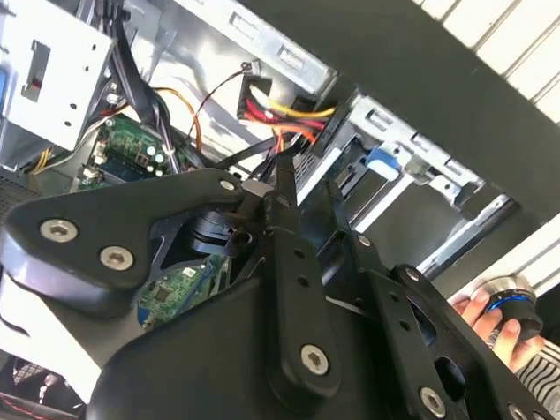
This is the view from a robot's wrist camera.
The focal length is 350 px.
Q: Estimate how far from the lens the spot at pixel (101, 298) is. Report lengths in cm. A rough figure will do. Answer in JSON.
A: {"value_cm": 6}
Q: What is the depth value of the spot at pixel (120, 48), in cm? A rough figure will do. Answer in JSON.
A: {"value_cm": 18}
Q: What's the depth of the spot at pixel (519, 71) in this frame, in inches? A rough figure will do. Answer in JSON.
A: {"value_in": 12}
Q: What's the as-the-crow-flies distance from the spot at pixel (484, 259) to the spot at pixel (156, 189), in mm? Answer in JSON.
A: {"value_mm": 175}
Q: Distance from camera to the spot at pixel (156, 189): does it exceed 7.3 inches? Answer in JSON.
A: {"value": false}
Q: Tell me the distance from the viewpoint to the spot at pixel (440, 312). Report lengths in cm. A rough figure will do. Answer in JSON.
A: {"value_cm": 10}
